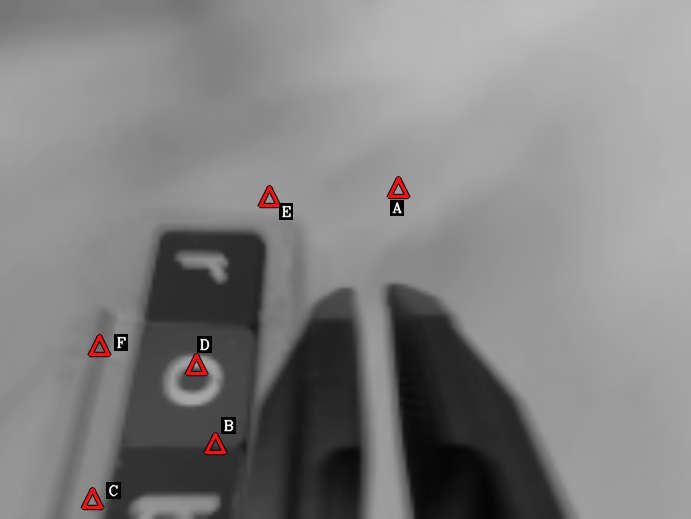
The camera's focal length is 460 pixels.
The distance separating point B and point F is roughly 2in.
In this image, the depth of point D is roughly 5in.
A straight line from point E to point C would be 4in long.
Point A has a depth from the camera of 6in.
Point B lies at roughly 4in from the camera.
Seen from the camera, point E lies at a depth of 6in.
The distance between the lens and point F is 5in.
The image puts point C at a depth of 4in.
